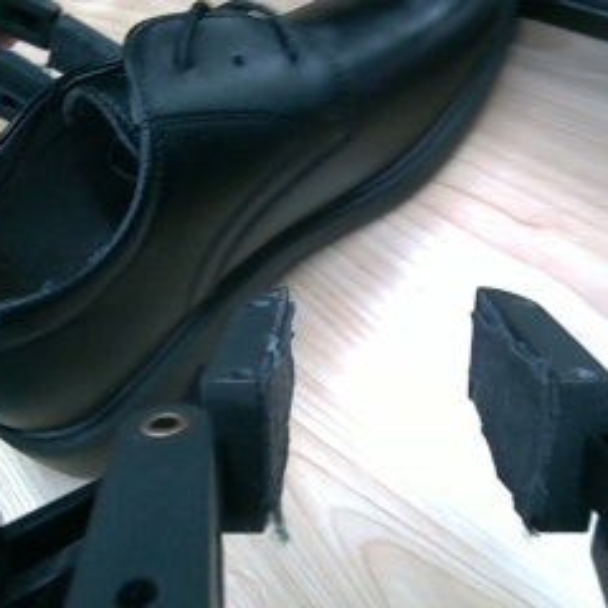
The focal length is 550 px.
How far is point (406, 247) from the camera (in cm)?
22.4
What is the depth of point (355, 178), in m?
0.209
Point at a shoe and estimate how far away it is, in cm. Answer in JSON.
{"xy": [214, 150], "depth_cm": 15.7}
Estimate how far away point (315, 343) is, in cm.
21.4
